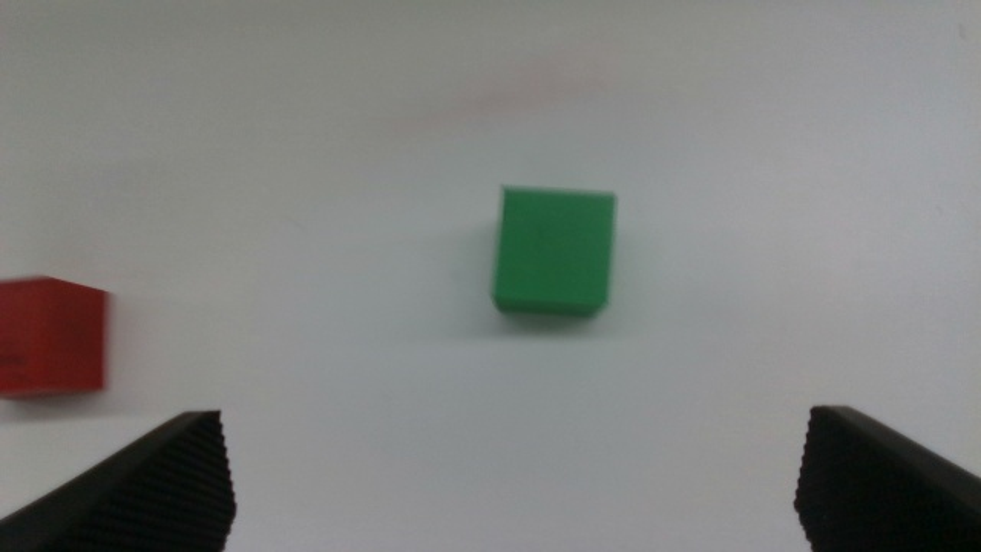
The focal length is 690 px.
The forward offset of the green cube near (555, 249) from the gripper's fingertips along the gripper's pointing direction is 18 cm.
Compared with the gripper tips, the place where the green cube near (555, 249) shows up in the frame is higher.
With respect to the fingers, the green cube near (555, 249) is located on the right.
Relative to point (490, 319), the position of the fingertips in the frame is lower.
